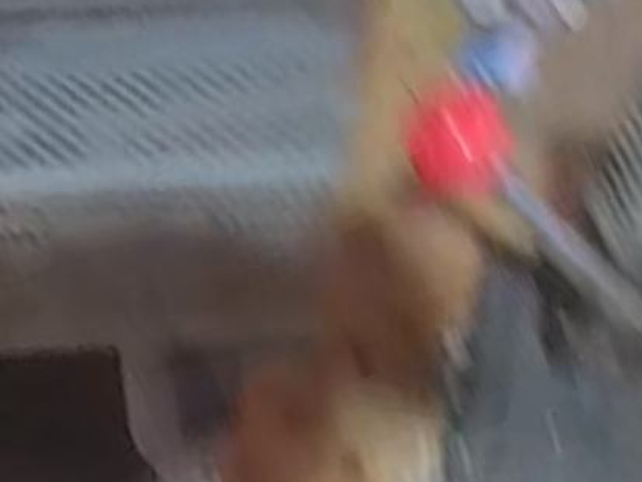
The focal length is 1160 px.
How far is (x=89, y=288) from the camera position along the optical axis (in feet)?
3.470

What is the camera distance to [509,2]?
0.858 m

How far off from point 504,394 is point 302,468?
12.1 centimetres

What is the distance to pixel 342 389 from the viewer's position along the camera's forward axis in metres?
0.678

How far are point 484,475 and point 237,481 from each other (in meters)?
0.138

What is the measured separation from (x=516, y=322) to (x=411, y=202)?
123 millimetres

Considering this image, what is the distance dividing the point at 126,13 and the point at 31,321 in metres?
0.388

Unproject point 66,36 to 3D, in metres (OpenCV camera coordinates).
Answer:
(-0.287, -0.230, 1.293)

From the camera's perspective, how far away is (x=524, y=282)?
68.7 cm

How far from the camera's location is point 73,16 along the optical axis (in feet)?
4.196

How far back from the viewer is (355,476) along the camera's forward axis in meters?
0.660

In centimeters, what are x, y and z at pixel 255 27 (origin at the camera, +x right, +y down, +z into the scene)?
(-7.4, -24.4, 131.0)

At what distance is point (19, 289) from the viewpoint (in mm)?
1043

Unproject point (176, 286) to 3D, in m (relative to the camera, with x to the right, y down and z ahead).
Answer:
(-0.132, 0.041, 1.069)

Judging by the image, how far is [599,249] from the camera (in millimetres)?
504

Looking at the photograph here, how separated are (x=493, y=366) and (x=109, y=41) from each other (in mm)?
774

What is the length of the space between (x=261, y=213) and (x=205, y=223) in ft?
0.161

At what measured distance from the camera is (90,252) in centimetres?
102.0
